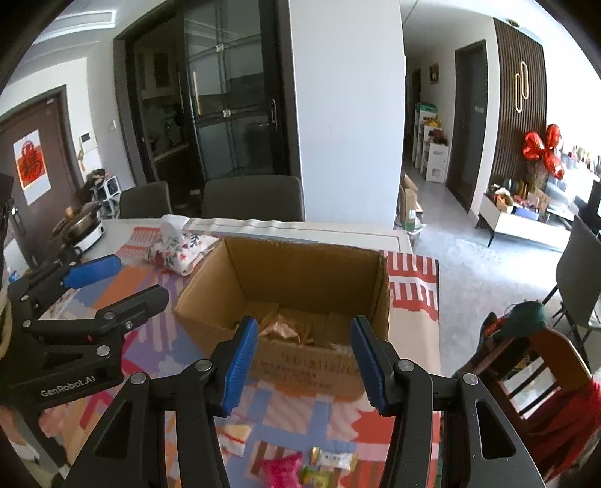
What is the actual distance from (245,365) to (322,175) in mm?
1340

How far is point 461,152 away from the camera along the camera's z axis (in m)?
2.336

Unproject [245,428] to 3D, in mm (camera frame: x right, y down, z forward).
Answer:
(-76, 223, 237)

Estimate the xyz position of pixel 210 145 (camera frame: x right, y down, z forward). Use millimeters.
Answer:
(-669, -814, 1429)

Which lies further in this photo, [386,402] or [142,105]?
[142,105]

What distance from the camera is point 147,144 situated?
1548 millimetres

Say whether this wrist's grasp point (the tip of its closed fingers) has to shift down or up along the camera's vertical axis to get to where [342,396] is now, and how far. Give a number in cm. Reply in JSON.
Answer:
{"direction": "down", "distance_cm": 14.6}

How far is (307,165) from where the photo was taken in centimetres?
128.4

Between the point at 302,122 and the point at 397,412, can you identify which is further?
the point at 302,122

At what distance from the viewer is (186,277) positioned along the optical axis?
0.489m

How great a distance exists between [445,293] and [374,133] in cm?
109.0

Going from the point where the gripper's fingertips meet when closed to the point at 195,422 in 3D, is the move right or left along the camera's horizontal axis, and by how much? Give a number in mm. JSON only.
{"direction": "left", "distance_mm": 32}

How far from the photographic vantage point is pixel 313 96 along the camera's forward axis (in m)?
1.020

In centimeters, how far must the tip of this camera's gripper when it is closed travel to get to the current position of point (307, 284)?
21.6

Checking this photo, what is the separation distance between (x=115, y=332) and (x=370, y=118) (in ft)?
4.320

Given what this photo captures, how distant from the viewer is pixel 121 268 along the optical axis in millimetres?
535

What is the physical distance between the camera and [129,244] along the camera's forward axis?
641 millimetres

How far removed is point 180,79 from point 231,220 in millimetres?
1370

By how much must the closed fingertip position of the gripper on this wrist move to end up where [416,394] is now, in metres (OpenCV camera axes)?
(0.035, 0.007, -0.070)

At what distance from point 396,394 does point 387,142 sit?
1.312 metres

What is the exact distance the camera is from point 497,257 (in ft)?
4.994

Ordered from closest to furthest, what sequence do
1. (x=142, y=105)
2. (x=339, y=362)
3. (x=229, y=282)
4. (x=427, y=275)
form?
(x=339, y=362), (x=229, y=282), (x=427, y=275), (x=142, y=105)

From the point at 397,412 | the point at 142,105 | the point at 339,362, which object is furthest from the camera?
the point at 142,105

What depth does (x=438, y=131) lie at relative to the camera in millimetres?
2661

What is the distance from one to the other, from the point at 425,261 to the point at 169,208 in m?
0.972

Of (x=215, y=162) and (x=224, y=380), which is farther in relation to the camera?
(x=215, y=162)

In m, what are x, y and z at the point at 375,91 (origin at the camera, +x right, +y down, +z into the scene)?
(0.374, -0.872, 0.934)
